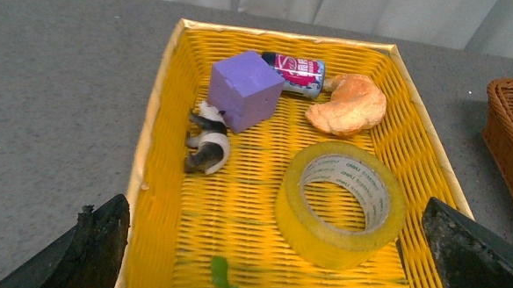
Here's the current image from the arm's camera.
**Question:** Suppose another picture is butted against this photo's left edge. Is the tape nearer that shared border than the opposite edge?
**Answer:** No

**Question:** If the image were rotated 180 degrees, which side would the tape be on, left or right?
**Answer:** Left

